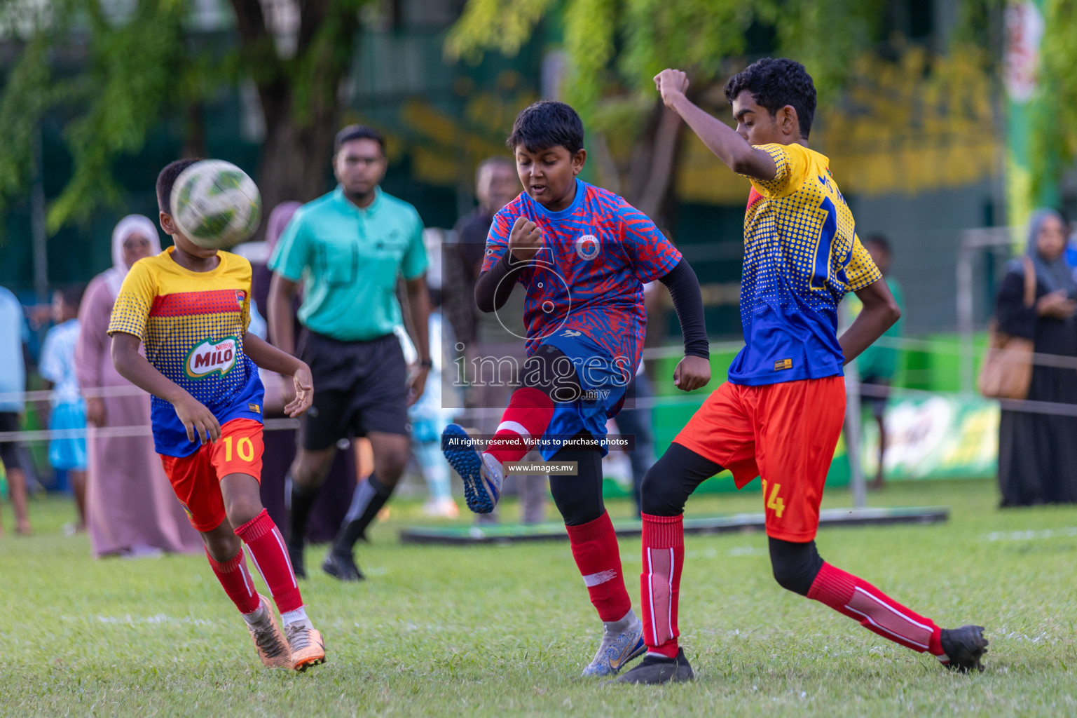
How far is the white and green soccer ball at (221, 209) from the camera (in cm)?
850.8
